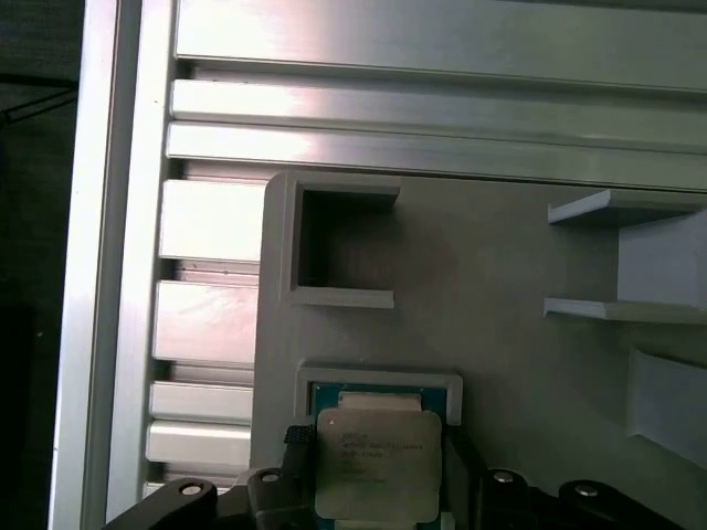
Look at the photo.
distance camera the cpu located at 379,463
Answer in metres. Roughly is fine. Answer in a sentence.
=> The cpu located at 379,463 sits about 0.15 metres away.
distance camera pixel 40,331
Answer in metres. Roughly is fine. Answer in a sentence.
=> Pixel 40,331 sits about 1.01 metres away.
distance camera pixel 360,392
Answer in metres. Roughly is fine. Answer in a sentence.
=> Pixel 360,392 sits about 0.15 metres away.
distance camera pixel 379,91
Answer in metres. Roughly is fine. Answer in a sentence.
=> Pixel 379,91 sits about 0.18 metres away.
